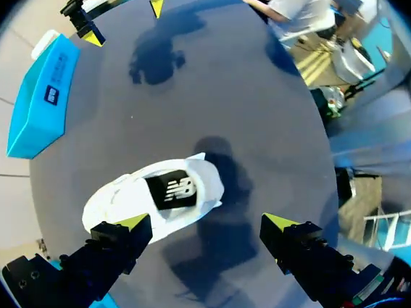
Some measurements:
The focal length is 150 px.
Say the depth of the dark insole @ column 173, row 190.

22 cm

Is the spot at pixel column 264, row 259 more in the foreground than the spot at pixel column 151, row 81? Return a boolean.

True

please estimate depth for the spot at pixel column 285, row 117

27 cm

is the spot at pixel column 149, row 67 nearer to camera compared to the spot at pixel column 322, row 176
Return a boolean.

False

Can you estimate how far the spot at pixel column 322, row 176 is from the dark insole @ column 173, row 190?

30 cm

What distance is the spot at pixel column 133, row 142 from the camera at?

28 cm

Depth estimate for the spot at pixel column 240, row 230, please.

25 cm

